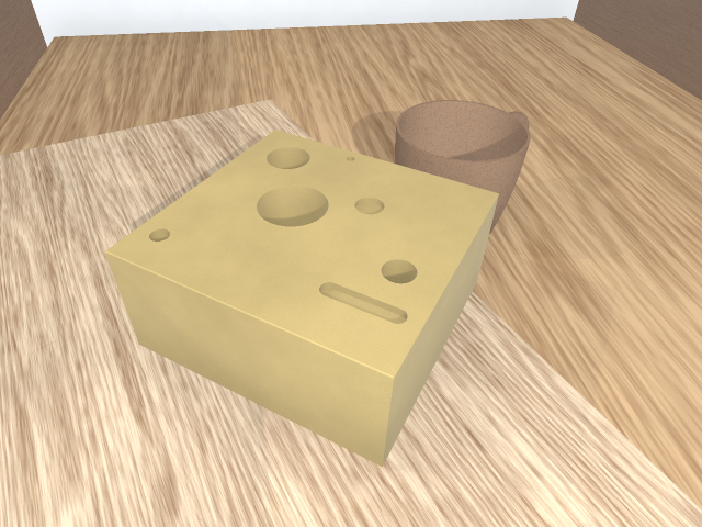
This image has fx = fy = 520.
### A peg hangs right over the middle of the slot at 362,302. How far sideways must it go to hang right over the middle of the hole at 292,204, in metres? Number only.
0.077

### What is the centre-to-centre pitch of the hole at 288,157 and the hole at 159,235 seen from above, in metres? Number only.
0.092

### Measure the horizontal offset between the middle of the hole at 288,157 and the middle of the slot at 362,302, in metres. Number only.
0.124

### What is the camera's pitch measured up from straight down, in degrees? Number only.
49

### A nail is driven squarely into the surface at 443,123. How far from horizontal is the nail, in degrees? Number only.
3

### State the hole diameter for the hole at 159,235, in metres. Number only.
0.010

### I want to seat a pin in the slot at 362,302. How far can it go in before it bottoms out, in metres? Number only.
0.004

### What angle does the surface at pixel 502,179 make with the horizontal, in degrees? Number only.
87

